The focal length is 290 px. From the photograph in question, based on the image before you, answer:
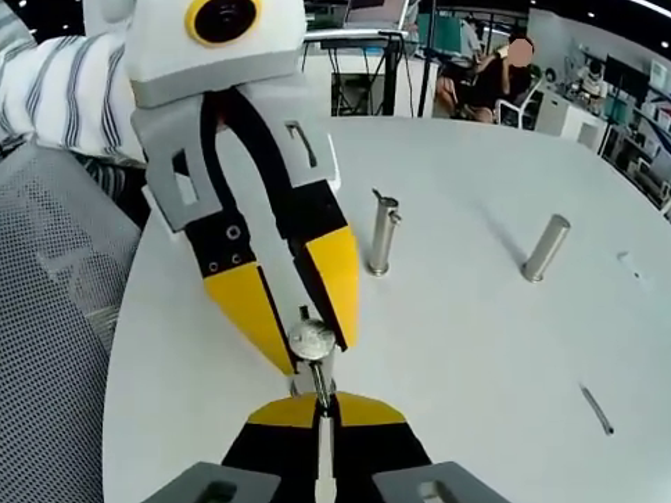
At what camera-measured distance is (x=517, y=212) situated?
1.016 feet

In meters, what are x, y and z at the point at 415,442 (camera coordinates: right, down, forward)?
(0.023, 0.052, 0.067)

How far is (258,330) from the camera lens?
103mm

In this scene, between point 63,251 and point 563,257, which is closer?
point 63,251

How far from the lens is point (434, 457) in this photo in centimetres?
12.7

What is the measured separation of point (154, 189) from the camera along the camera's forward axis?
0.096 metres

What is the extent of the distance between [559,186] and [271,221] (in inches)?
18.38

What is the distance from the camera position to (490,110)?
178.2 centimetres

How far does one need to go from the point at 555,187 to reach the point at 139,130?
0.531 meters

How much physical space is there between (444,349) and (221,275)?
5.91 inches

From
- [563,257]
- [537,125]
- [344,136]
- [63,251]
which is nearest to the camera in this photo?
[63,251]

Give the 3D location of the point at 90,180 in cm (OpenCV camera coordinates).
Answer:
(-24.1, -7.5, 21.4)

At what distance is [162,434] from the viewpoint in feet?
0.413

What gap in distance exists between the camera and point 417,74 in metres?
1.597

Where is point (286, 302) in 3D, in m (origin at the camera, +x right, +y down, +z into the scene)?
(-0.034, 0.036, 0.205)

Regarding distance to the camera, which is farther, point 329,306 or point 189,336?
point 189,336

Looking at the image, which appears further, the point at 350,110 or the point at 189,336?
the point at 350,110

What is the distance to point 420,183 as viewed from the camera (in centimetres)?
33.8

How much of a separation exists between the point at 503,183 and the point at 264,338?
0.392 meters

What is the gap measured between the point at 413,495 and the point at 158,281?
0.772 ft

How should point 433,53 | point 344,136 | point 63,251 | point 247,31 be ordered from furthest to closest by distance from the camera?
1. point 433,53
2. point 344,136
3. point 63,251
4. point 247,31

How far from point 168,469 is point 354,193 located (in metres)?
0.295

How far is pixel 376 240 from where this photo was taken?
0.208 m
